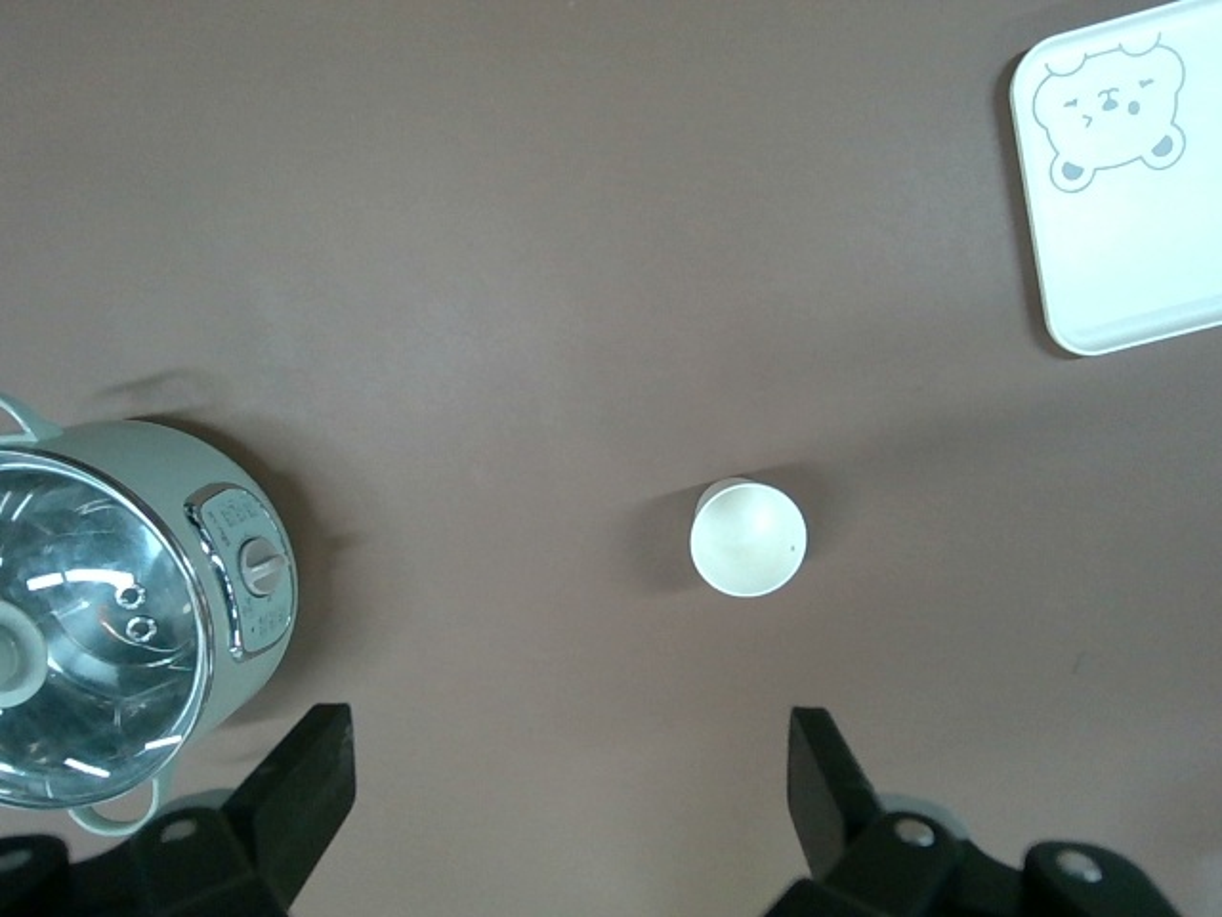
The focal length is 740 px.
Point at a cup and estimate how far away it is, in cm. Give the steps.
Pixel: (749, 530)
Opposite edges: (692, 526), (805, 552)
Apparent size = √((805 - 692)² + (552 - 526)²) = 116 px
True size ≈ 7.8 cm
Distance = focal length · true size / apparent size = 740 · 7.8 / 116 = 49.8 cm
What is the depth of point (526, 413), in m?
0.568
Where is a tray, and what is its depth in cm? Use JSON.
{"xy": [1114, 100], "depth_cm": 51.3}
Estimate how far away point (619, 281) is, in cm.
54.9
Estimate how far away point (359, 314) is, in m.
0.560
